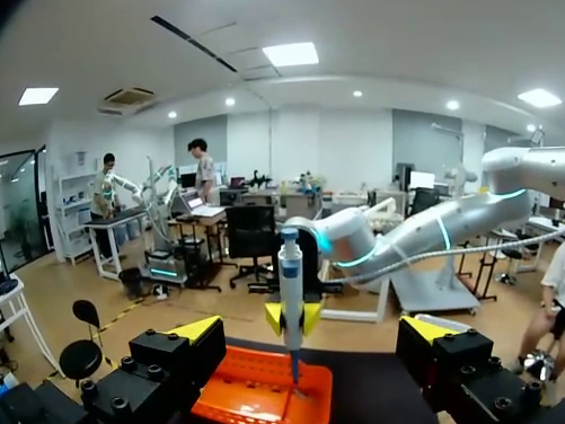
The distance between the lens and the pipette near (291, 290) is 0.8ft.
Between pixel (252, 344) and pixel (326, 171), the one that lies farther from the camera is pixel (326, 171).
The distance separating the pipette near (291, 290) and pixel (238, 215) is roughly 6.4ft.
